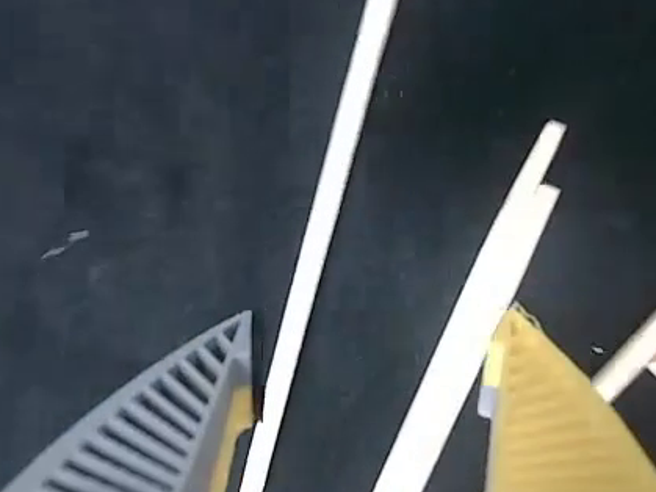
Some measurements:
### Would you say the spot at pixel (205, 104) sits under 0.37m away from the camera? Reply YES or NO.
YES

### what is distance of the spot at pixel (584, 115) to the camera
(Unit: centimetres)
15.6cm

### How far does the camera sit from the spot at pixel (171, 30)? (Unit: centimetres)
15.3cm

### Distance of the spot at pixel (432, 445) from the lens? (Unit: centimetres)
18.2cm

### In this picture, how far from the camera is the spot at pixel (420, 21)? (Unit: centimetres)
15.1cm

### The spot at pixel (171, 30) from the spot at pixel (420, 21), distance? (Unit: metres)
0.054m

